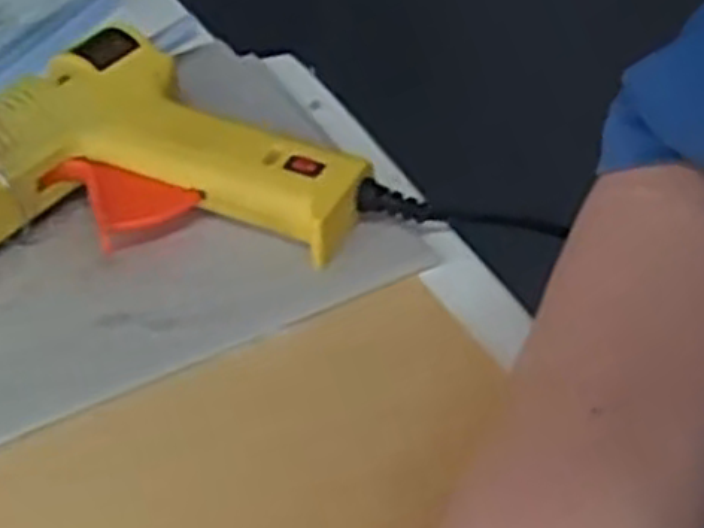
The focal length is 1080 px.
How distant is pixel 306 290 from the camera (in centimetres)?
40.2

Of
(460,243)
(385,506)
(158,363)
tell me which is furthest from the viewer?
(460,243)

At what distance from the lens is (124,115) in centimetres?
43.9

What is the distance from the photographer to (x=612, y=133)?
381mm

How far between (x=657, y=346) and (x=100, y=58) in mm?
265

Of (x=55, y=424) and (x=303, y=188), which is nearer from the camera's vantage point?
(x=55, y=424)

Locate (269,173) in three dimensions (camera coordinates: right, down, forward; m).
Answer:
(-0.032, -0.035, 0.419)

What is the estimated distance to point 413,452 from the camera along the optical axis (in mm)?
344

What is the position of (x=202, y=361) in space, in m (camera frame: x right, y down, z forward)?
(-0.053, 0.034, 0.380)

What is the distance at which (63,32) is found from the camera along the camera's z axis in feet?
2.232

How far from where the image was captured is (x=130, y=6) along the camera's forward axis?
2.338ft

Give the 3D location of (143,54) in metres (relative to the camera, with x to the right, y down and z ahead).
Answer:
(-0.089, -0.089, 0.462)

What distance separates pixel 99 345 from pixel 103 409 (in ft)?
0.100

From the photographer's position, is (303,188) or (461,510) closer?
(461,510)

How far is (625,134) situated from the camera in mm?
373

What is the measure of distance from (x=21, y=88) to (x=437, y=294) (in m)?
0.188

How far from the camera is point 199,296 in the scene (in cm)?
40.2

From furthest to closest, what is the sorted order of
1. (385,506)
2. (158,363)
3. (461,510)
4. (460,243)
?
(460,243)
(158,363)
(385,506)
(461,510)

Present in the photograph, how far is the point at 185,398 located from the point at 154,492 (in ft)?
0.125

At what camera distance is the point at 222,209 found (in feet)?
1.391

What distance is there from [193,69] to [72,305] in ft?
0.519

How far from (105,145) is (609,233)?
203 millimetres

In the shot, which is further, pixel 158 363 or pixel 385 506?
pixel 158 363
